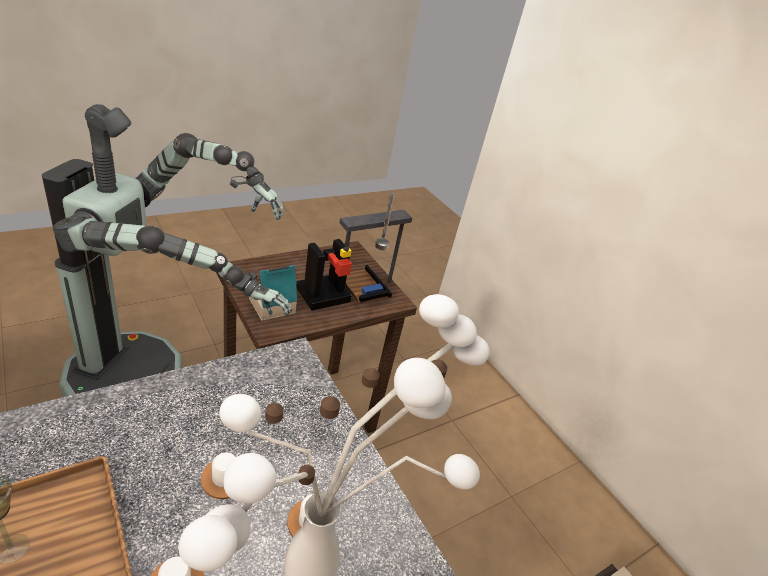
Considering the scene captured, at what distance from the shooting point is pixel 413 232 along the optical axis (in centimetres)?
450.3

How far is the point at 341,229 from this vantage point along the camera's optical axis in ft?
14.224

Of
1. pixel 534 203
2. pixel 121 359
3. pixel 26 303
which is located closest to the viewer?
pixel 121 359

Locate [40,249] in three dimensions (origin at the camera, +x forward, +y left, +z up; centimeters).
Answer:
(346.8, 223.8, 25.1)

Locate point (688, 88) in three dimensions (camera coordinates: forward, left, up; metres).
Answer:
(2.053, -1.175, 0.770)

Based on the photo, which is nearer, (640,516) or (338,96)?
(640,516)

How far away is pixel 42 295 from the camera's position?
123.51 inches

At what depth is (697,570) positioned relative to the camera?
239.6cm

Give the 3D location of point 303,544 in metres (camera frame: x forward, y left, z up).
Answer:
(1.078, 0.163, -0.519)

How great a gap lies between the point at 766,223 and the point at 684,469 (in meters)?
1.130

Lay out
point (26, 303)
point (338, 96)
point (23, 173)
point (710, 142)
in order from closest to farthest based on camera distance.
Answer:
point (710, 142) → point (26, 303) → point (23, 173) → point (338, 96)

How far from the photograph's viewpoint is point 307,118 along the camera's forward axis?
14.573 ft

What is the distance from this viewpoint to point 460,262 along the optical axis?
3.435 meters

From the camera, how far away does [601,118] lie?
239.2 centimetres

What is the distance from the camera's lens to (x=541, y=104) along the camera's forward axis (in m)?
2.660

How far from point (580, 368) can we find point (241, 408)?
7.397ft

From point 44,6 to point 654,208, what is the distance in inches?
139.12

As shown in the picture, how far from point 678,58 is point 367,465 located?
6.278ft

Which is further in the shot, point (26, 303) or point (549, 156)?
point (26, 303)

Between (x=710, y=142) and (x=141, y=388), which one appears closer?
(x=141, y=388)

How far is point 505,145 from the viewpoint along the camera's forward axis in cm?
291.6

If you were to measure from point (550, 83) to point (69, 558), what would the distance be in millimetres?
2613

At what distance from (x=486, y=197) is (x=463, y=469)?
235.6 cm
